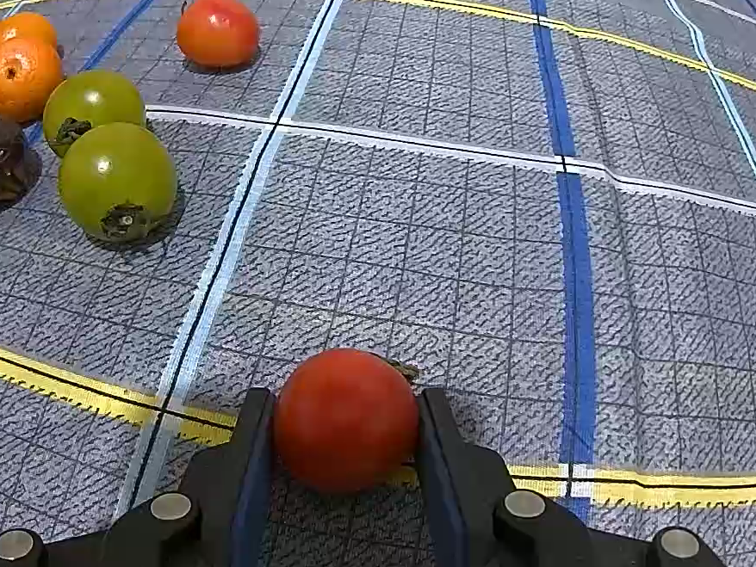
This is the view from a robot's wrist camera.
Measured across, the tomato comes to 0.03 m.
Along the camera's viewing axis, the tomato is 0.10 m out.
